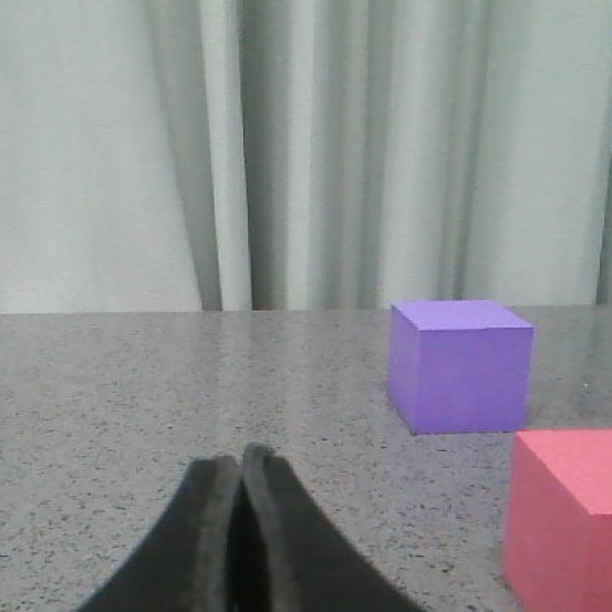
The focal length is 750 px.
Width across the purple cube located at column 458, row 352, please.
8.0 cm.
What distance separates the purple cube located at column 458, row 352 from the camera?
39.8 cm.
